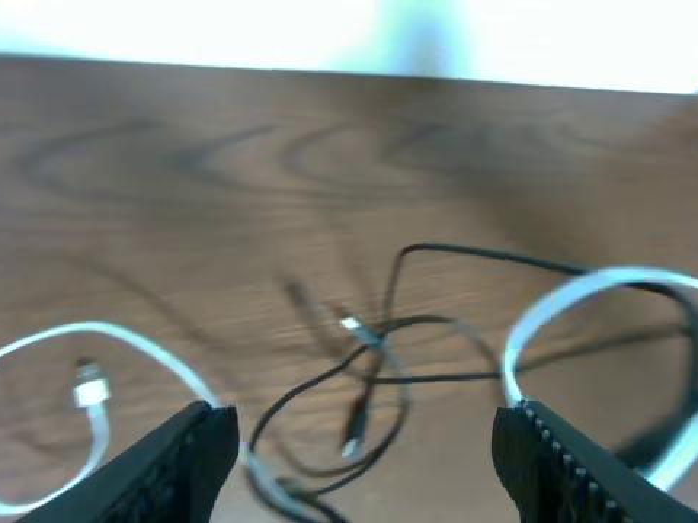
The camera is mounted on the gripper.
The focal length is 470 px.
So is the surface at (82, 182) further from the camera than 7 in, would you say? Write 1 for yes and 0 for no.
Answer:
1
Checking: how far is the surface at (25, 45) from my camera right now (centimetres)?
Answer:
38.1 cm.
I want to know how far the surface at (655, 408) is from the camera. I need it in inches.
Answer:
20.6 in.
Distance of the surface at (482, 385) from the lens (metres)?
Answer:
0.446 m.
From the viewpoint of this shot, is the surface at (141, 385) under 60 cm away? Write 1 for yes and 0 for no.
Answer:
1
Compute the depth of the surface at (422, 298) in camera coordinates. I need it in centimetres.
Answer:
45.3 cm.
